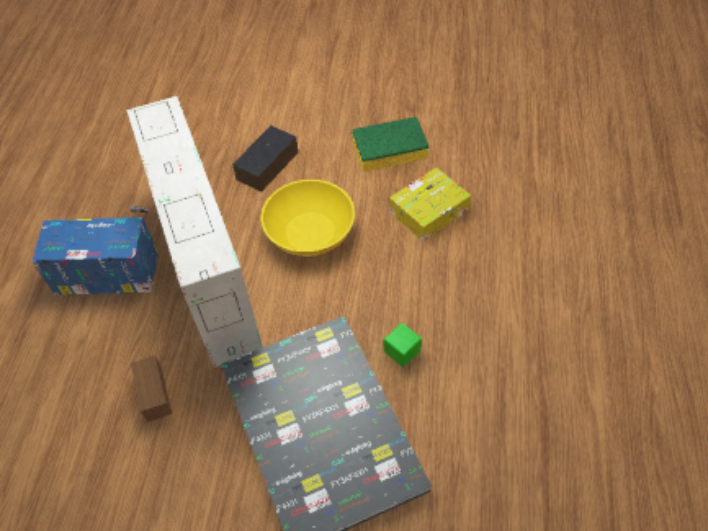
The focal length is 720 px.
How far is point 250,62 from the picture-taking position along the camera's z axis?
45.36 inches

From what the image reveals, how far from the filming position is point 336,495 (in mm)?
722

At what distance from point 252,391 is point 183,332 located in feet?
0.423

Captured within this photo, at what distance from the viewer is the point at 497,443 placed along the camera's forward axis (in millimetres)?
766

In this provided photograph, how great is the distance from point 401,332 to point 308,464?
0.182m

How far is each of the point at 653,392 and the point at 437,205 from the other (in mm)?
339

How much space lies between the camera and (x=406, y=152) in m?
0.992

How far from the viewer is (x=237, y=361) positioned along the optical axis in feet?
2.677

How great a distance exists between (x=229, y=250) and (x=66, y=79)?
2.008 feet

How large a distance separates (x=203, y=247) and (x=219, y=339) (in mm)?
120

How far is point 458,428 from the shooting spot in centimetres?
77.8

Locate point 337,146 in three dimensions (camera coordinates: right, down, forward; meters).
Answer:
(-0.024, -0.172, 1.036)

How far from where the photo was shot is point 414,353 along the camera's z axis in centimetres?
82.3

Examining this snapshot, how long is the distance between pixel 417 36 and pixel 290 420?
696mm

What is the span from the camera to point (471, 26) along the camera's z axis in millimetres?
1185

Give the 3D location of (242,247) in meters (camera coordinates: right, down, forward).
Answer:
(-0.145, -0.023, 0.934)

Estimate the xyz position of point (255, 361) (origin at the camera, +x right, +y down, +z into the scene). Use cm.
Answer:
(-11.2, 11.0, 81.5)

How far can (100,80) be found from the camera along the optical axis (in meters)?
1.140
